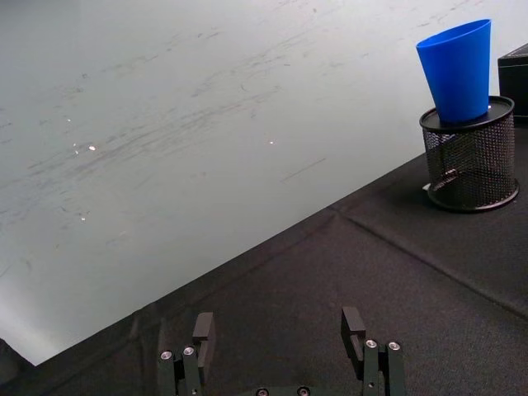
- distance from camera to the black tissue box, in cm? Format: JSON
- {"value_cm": 45.0}
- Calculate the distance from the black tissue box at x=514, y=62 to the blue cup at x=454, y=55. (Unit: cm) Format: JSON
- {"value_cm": 24.4}
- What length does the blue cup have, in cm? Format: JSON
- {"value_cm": 9.1}
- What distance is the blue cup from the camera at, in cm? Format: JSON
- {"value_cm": 29.2}
